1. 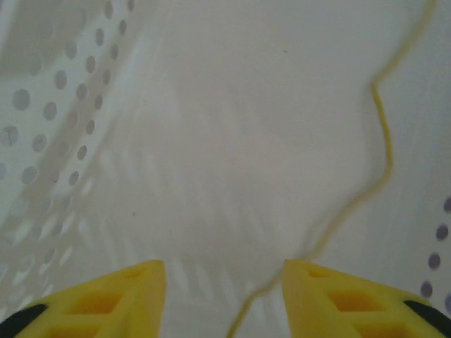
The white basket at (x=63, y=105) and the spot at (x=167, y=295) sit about 0.117 m from each other.
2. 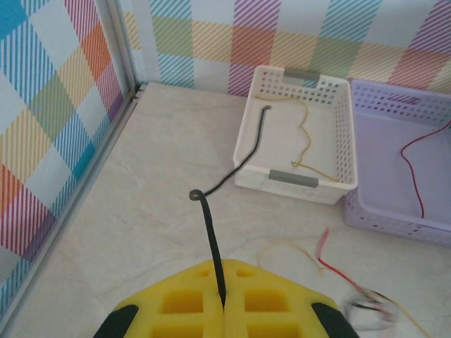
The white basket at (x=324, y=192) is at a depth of 0.473 m.
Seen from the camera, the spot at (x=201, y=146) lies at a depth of 0.588 m.
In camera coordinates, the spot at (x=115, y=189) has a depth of 0.518 m.
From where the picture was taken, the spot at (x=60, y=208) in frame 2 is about 0.533 m away.
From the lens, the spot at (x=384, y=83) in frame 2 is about 0.608 m away.
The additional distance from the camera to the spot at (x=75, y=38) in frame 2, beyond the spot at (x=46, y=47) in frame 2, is 0.068 m.
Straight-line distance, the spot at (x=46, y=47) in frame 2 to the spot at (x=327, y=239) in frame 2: 0.558 m.
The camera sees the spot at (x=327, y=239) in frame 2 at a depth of 0.478 m.
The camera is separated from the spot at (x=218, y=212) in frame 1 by 0.163 m.
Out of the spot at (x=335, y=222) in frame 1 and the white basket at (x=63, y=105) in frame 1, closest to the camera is the white basket at (x=63, y=105) in frame 1.
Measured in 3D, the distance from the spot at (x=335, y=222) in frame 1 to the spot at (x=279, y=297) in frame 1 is 0.054 m.
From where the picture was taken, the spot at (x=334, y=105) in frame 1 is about 0.161 m away.
